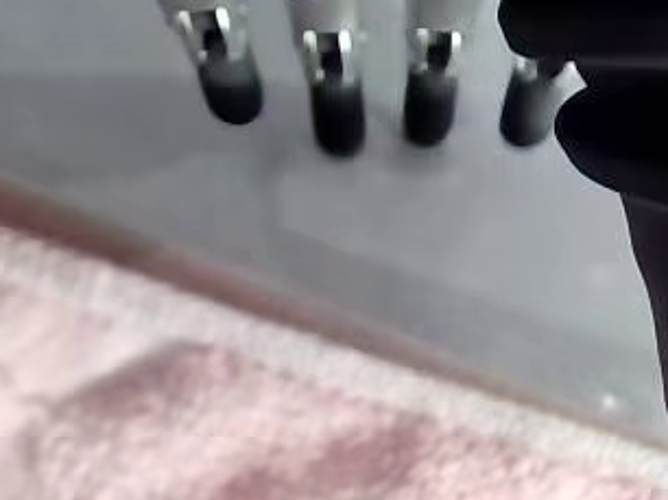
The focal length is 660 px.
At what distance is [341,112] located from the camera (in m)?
0.189

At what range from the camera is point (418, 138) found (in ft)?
0.492

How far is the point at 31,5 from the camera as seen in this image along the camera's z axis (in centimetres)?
16.1

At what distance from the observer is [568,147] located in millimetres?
73

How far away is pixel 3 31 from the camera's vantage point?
0.160 m
